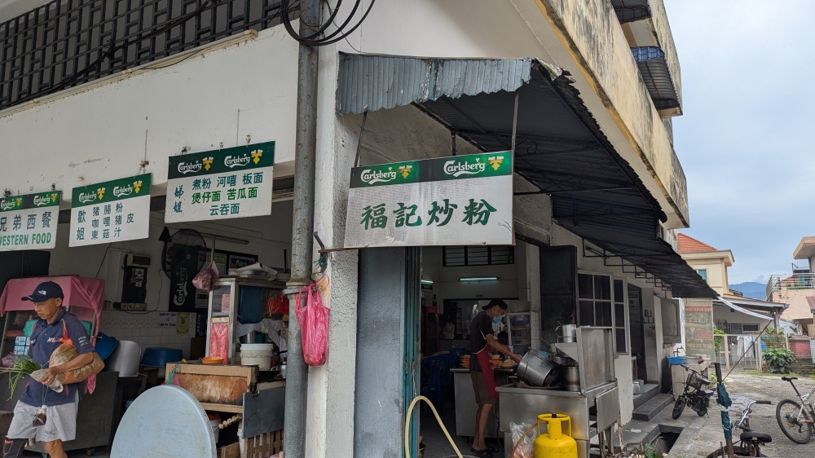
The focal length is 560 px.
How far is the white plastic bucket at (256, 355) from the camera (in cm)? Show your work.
Edge pixels: (239, 356), (272, 356)
True size ≈ 26.5 cm
Size in the image = 272 − 239 = 33 px
Depth = focal length × true size / size in the image = 560 × 26.5 / 33 = 449.7 cm
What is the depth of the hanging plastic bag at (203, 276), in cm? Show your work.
Edge pixels: (214, 262), (194, 286)
True size ≈ 29.0 cm
Size in the image = √((214 − 194)² + (286 − 262)²) = 31 px
Depth = focal length × true size / size in the image = 560 × 29.0 / 31 = 523.9 cm
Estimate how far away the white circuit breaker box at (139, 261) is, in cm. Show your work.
Edge pixels: (124, 259), (150, 260)
True size ≈ 34.1 cm
Size in the image = √((150 − 124)² + (260 − 259)²) = 26 px
Depth = focal length × true size / size in the image = 560 × 34.1 / 26 = 734.5 cm
